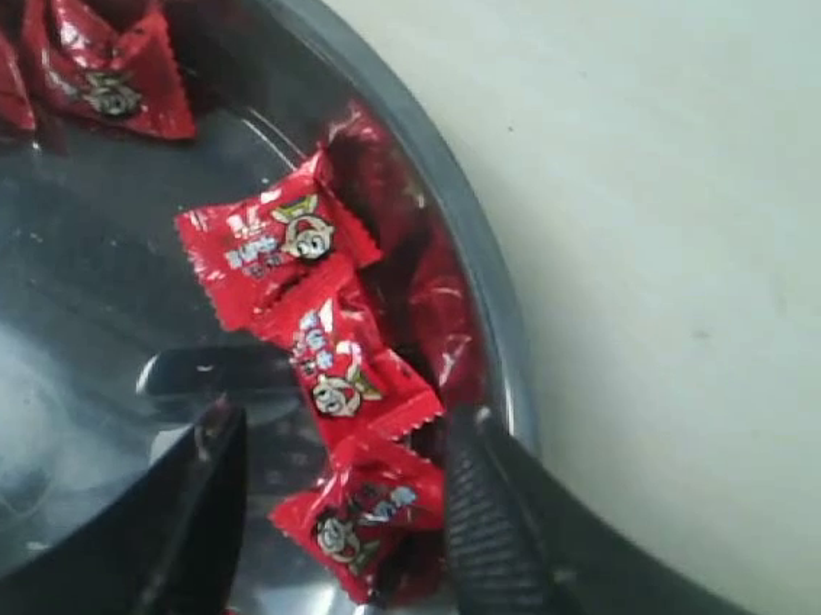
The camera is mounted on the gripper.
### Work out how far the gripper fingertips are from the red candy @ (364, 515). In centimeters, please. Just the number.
3.5

